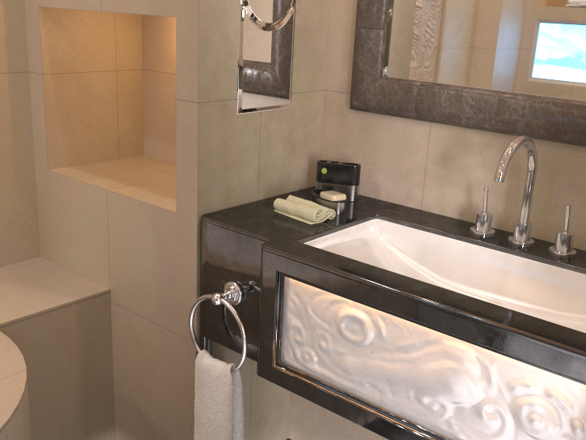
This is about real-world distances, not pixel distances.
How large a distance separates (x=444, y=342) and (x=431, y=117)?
69 centimetres

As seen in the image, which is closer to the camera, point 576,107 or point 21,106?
point 576,107

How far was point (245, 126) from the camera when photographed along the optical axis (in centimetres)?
187

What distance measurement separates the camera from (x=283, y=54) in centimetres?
192

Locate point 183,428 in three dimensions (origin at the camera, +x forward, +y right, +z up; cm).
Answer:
(203, -31, -59)

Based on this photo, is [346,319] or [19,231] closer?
[346,319]

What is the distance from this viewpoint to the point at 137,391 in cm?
215

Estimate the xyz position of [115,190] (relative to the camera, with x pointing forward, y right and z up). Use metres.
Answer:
(2.05, -0.51, 0.09)

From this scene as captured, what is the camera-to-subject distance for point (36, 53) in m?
2.14

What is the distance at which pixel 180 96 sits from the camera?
176cm

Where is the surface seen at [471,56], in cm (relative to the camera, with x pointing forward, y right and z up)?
(177, 43, 40)

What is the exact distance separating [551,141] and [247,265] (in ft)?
2.52

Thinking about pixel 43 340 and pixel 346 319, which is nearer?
pixel 346 319

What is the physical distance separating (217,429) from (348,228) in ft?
1.96

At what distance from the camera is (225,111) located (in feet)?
5.92

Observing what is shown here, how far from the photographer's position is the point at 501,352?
4.23ft

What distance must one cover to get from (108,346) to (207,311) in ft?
1.60

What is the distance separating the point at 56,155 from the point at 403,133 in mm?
1079

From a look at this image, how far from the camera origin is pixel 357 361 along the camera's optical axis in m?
1.53

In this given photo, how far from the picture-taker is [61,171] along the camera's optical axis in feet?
7.30

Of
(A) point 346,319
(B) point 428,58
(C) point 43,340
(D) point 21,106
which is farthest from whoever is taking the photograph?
(D) point 21,106

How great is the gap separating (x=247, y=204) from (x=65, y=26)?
819 millimetres

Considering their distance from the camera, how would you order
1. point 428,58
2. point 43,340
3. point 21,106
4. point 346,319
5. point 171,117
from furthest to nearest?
1. point 171,117
2. point 21,106
3. point 43,340
4. point 428,58
5. point 346,319
